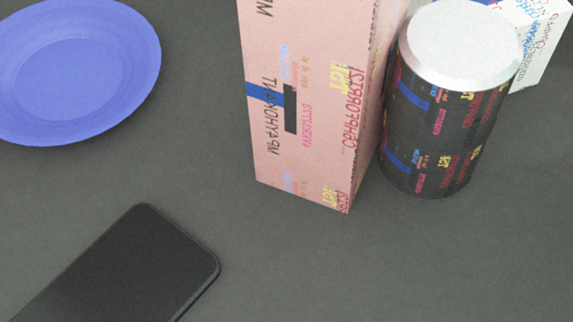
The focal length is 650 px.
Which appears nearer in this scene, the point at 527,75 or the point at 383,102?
the point at 383,102

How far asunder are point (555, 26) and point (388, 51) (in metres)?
0.15

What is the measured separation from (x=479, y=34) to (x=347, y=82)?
84 mm

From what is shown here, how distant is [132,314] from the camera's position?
1.254 ft

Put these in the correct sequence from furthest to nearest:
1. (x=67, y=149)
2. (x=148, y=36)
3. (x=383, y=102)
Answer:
(x=148, y=36) > (x=67, y=149) > (x=383, y=102)

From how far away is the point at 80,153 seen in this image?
0.45 meters

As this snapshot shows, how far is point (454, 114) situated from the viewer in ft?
1.13

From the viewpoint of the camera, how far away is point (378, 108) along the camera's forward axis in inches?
15.56

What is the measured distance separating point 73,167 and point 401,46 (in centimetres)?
24.2

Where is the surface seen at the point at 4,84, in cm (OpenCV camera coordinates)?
(-20.9, -5.7, 48.0)

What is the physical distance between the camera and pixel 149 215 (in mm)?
418

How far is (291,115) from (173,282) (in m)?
0.13

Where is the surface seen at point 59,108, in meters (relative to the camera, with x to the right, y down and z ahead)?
(-0.166, -0.038, 0.471)

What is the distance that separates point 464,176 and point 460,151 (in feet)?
0.12

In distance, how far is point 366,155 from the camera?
0.41m

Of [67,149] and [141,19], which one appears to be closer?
[67,149]

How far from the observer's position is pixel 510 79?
335mm

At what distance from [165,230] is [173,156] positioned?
6.2 centimetres

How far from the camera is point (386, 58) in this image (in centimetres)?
35.3

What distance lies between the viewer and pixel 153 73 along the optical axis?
0.47m

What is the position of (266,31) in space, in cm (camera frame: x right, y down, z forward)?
(-0.9, -6.2, 31.1)

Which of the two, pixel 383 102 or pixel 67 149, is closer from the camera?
pixel 383 102

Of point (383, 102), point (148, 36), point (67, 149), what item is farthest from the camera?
point (148, 36)
